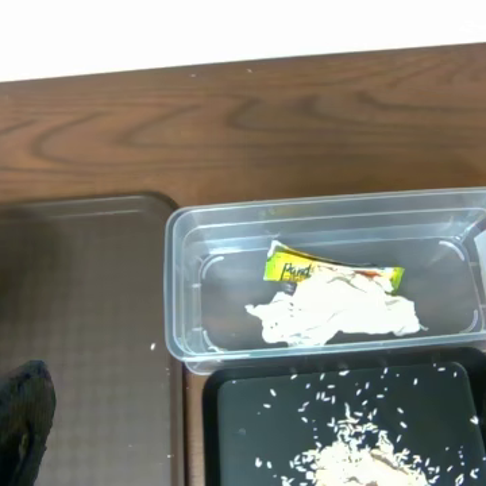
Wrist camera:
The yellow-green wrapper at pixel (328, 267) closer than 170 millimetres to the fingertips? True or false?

False.

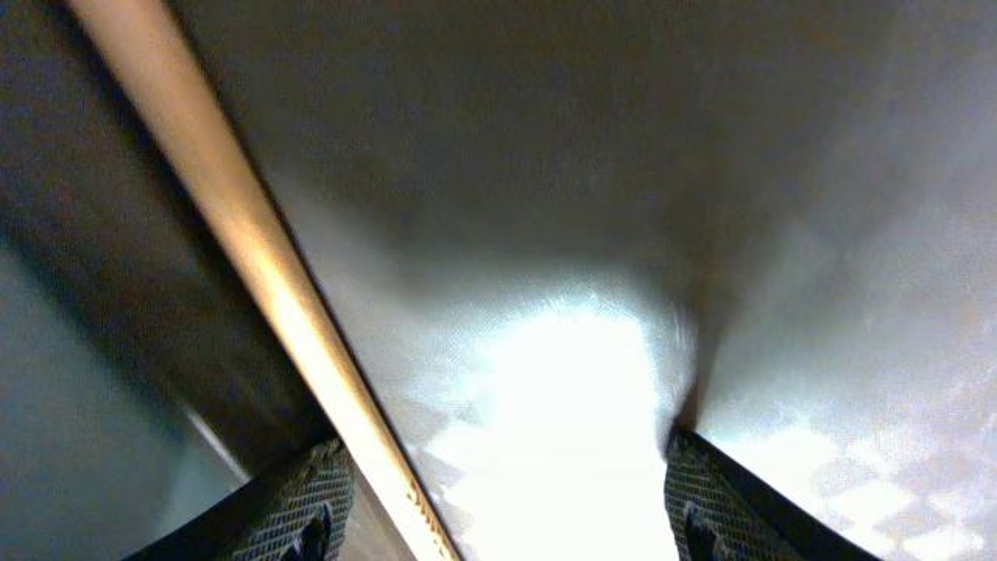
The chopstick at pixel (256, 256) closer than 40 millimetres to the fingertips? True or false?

False.

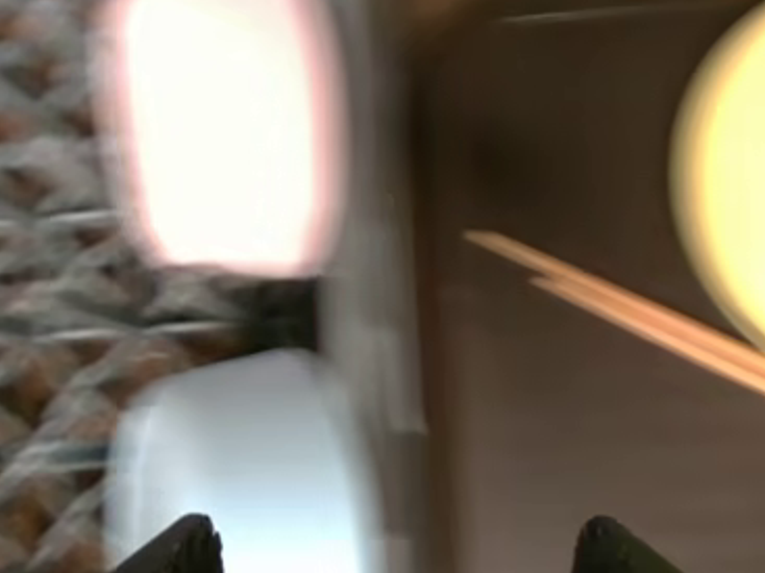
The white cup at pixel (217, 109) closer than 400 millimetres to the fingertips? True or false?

True.

